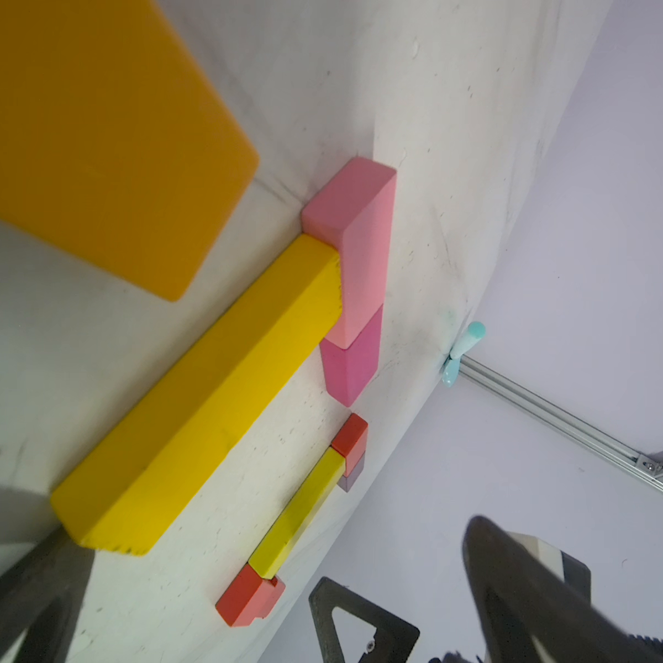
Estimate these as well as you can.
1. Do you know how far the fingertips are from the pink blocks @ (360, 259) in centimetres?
7.8
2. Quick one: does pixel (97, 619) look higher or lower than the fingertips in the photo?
lower
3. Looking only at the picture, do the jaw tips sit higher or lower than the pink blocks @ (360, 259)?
lower
